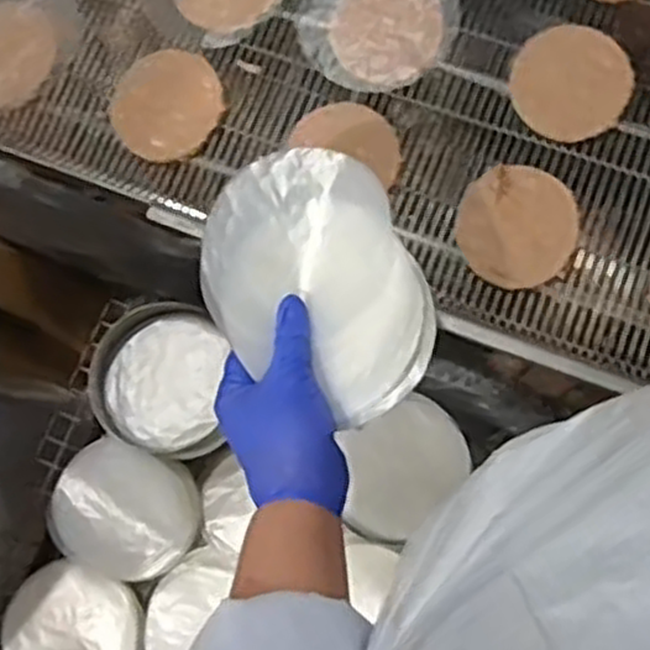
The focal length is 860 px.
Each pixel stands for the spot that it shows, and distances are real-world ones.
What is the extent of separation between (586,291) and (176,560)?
0.52m

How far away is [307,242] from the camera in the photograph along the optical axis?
0.54 m

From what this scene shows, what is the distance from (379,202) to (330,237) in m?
0.04

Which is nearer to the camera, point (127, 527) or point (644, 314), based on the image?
point (644, 314)

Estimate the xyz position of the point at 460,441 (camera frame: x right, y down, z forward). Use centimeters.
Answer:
(12.9, 11.0, 81.8)

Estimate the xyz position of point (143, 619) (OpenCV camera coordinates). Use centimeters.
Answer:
(-17.9, 29.3, 89.2)

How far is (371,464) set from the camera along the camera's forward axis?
80.8 cm

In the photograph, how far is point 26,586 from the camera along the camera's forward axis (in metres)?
0.91

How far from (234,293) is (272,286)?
0.02 meters

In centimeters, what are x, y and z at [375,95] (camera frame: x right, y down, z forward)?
(3.7, -17.0, 63.1)

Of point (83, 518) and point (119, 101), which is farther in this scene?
point (83, 518)

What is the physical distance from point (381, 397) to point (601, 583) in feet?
0.98

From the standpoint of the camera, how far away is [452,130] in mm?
618

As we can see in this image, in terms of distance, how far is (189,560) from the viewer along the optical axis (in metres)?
0.89

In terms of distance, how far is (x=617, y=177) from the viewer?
594 mm

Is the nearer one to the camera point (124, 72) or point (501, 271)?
point (501, 271)

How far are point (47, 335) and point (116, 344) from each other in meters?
0.92

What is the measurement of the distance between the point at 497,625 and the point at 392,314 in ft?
1.00

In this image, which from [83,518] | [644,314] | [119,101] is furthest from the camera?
[83,518]

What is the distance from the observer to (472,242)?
594 mm

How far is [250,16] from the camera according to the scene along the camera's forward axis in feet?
2.12

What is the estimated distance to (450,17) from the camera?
0.62 m

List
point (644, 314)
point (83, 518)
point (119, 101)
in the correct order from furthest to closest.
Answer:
point (83, 518)
point (119, 101)
point (644, 314)
